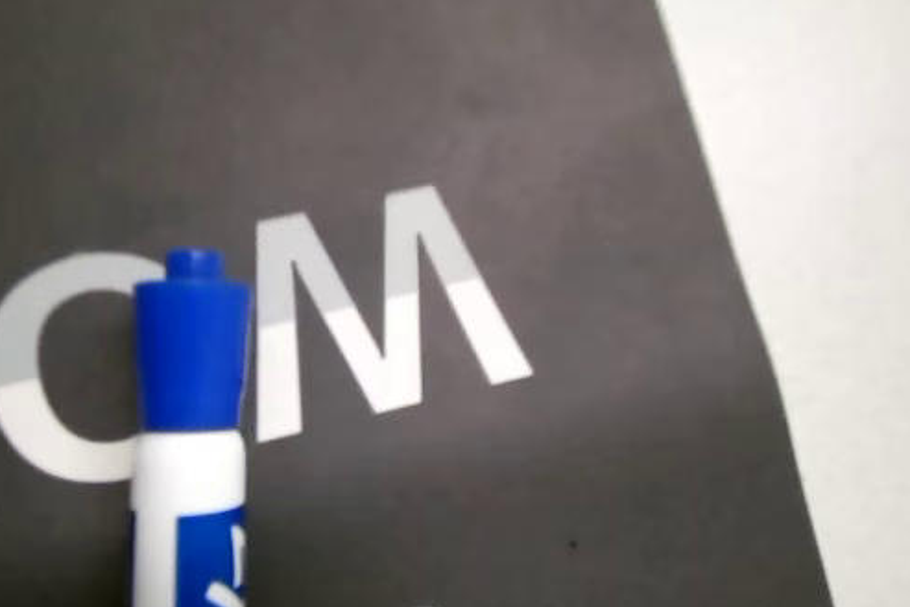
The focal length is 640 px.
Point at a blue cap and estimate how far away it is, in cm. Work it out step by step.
Position in the image: (191, 314)
Edges: (191, 249), (191, 430)
Size in the image = 430 − 249 = 181 px
Real size ≈ 2.8 cm
Distance from the camera = focal length × real size / size in the image = 640 × 2.8 / 181 = 9.9 cm
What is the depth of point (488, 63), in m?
0.12
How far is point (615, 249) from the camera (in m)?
0.12
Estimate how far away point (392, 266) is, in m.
0.12
